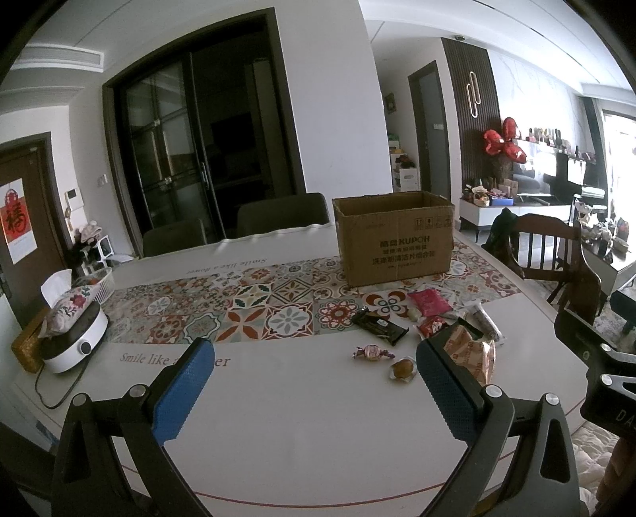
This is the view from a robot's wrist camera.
[INFO] point (x=318, y=65) observed depth: 1152 millimetres
[INFO] lens-to-point (x=433, y=346) distance: 89 millimetres
[INFO] point (x=402, y=127) vs point (x=165, y=364) farther: point (x=402, y=127)
[INFO] point (x=475, y=121) distance from viewpoint: 1858 millimetres
[INFO] distance point (x=318, y=65) to point (x=475, y=121): 1877 millimetres
[INFO] distance from camera to point (x=457, y=276): 455 millimetres
[INFO] camera-to-point (x=296, y=132) distance: 1374 millimetres
